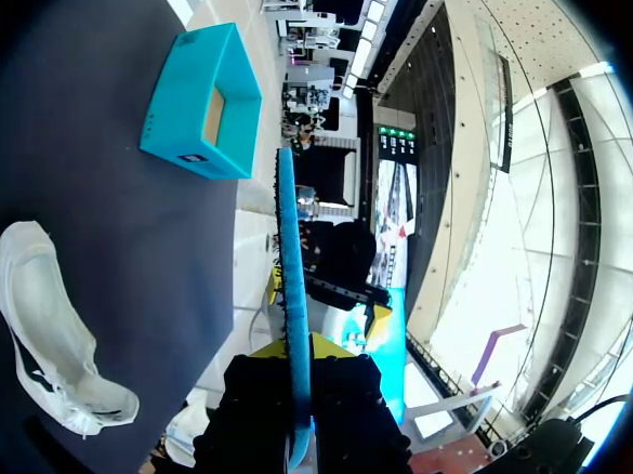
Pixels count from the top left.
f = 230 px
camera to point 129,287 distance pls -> Roughly 30.7cm
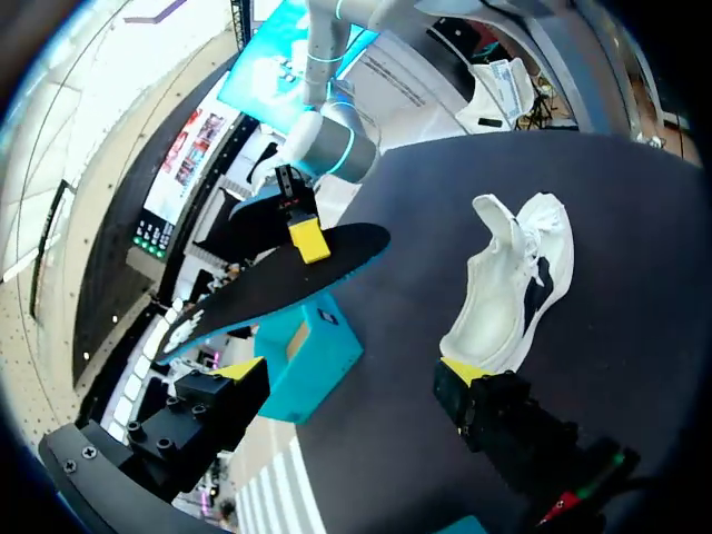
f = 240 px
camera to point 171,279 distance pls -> Roughly 594.3cm
